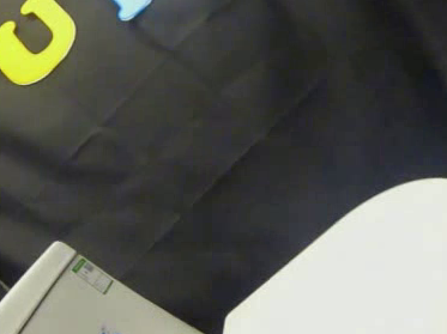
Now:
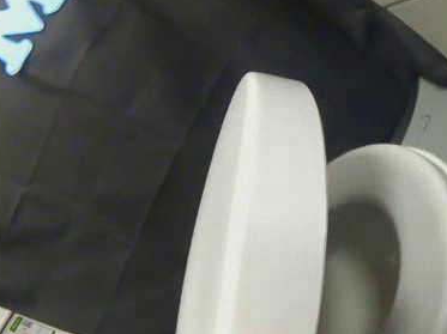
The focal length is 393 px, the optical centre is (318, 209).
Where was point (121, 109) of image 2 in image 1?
[218, 87]
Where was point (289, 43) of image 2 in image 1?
[388, 73]
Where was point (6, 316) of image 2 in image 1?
[71, 256]
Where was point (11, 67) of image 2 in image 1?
[124, 13]
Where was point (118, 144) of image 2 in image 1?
[202, 118]
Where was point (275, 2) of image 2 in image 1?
[391, 32]
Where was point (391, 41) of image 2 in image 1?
out of view
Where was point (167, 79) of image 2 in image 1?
[270, 73]
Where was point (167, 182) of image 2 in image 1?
[235, 166]
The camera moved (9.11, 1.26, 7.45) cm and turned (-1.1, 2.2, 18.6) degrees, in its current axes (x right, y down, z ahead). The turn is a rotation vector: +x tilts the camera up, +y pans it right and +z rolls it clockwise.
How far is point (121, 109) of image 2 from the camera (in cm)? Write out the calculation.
In image 1: (218, 87)
Lens distortion: too large to triangulate
Estimated depth ≈ 89.4 cm
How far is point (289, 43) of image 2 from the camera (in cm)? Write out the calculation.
In image 1: (388, 73)
Lens distortion: too large to triangulate
Estimated depth ≈ 97.9 cm
